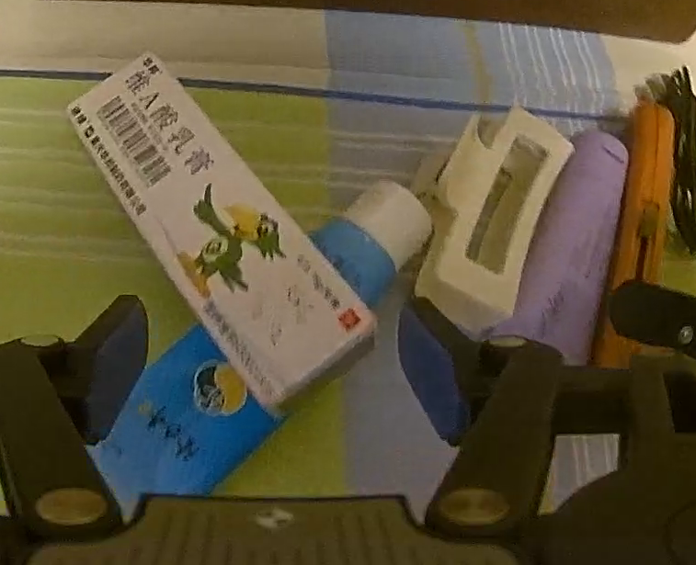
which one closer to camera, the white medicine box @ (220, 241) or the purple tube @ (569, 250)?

the white medicine box

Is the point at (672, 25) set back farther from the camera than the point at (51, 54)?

yes

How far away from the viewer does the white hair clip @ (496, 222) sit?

238mm

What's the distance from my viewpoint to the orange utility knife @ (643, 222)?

247mm

